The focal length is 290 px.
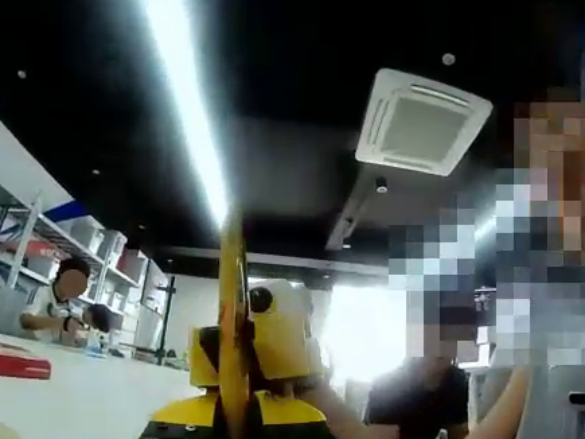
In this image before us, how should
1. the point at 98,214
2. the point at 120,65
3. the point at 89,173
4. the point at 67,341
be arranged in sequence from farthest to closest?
the point at 98,214, the point at 89,173, the point at 120,65, the point at 67,341

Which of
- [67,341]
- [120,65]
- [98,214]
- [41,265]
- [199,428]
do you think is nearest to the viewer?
[199,428]

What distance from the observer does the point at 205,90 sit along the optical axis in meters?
2.08

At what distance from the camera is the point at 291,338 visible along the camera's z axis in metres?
0.12

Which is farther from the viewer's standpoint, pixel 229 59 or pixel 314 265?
pixel 314 265

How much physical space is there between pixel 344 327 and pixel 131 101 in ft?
15.11

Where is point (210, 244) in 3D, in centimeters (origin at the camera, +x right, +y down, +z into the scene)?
(-136.6, 40.3, 457.6)

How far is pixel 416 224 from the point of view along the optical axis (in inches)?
145.61

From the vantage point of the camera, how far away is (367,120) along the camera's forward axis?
6.372 ft

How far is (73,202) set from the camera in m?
3.08

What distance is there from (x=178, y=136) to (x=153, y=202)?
1357mm

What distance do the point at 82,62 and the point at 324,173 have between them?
2.54 metres

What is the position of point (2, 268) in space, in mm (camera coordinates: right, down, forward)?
(-2919, 361, 1695)

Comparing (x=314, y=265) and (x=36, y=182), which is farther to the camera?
(x=314, y=265)

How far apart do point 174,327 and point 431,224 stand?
15.086 feet

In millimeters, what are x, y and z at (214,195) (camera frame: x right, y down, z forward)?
(-831, -265, 2970)

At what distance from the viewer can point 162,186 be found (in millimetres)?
3124

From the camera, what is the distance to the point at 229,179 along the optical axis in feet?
10.41

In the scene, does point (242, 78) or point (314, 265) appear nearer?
point (242, 78)

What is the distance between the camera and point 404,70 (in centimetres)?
156.3

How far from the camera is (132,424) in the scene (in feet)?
1.11

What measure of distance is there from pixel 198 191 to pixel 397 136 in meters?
2.29

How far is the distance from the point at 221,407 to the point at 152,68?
2329mm
